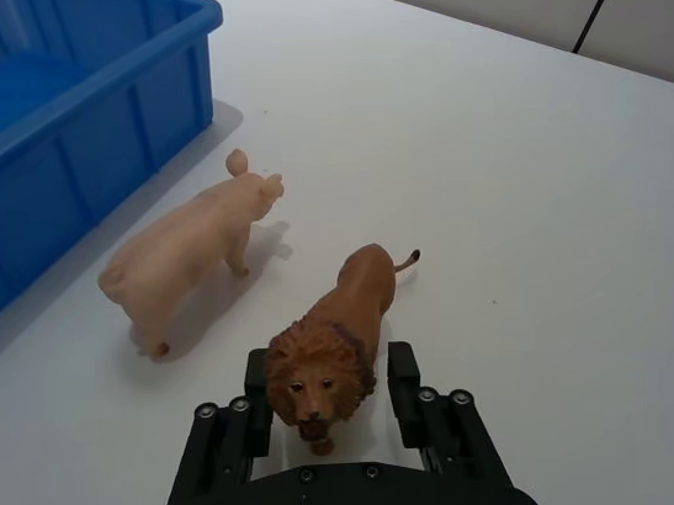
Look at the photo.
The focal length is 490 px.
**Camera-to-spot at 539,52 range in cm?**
42cm

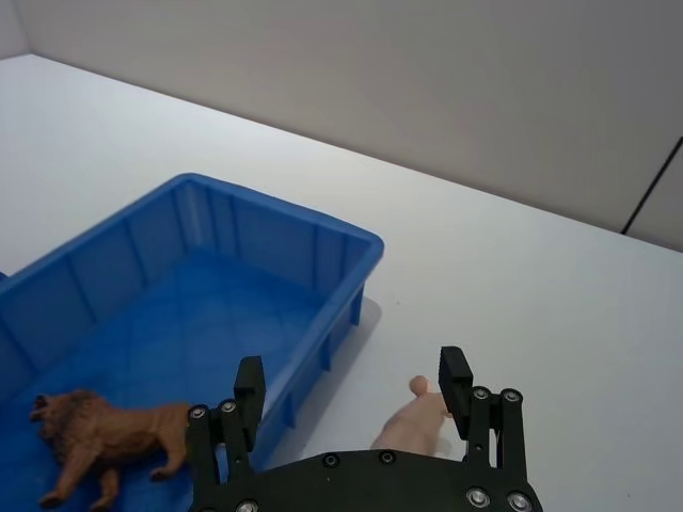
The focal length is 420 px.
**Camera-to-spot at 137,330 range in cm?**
29cm

